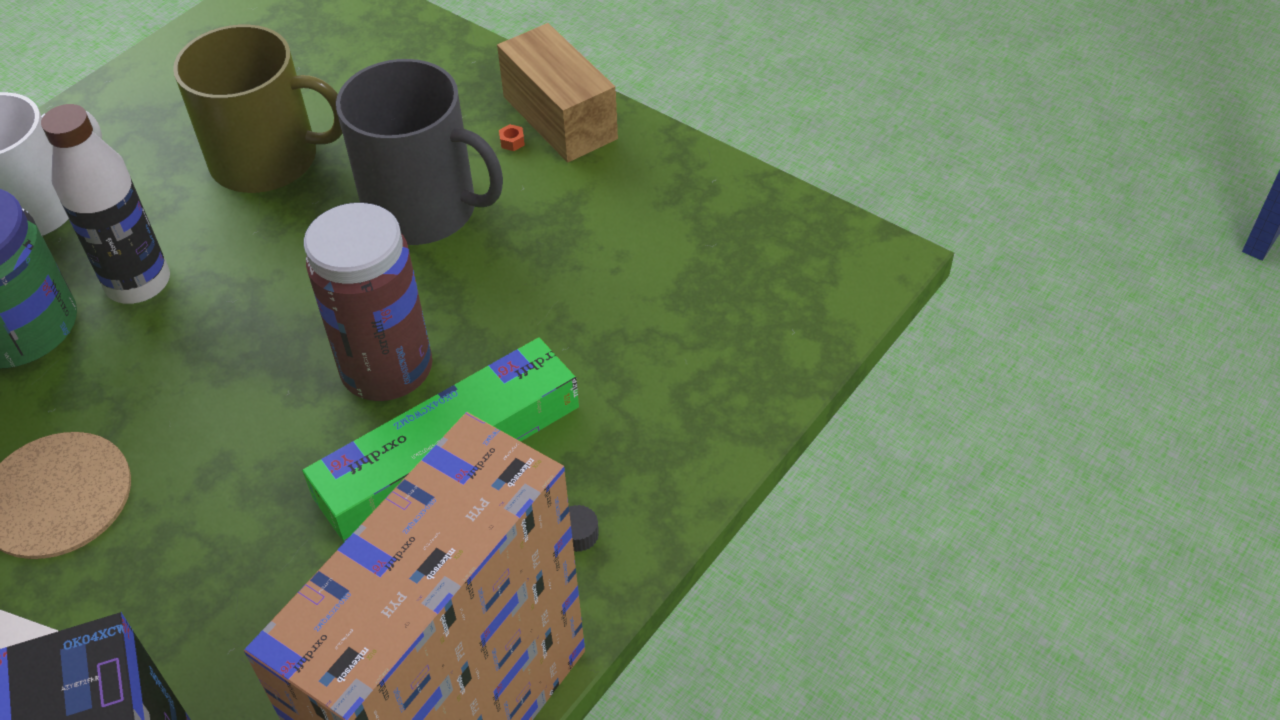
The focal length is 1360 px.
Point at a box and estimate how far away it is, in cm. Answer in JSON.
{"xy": [398, 444], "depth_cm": 89.4}
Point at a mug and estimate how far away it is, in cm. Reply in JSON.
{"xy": [256, 120], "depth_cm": 104.6}
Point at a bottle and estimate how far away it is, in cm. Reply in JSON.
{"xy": [104, 208], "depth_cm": 95.3}
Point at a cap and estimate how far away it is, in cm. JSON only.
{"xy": [583, 527], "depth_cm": 87.4}
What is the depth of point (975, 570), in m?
1.70
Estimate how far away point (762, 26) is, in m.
2.40
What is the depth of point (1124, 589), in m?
1.68
